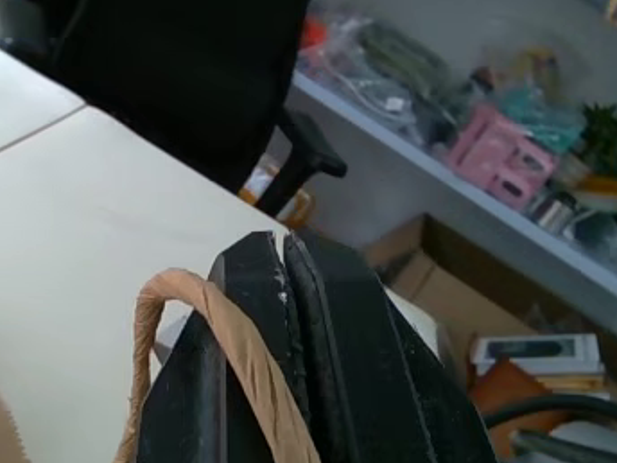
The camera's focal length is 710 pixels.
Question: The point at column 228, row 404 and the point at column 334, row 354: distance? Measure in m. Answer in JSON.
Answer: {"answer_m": 0.012}

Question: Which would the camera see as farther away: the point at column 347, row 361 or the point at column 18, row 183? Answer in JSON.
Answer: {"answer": "point at column 18, row 183"}

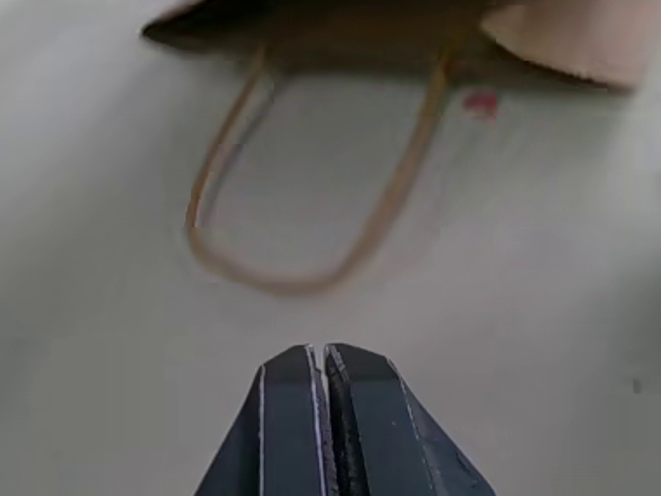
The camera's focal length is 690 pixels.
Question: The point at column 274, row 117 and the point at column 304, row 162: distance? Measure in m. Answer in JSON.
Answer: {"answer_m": 0.030}

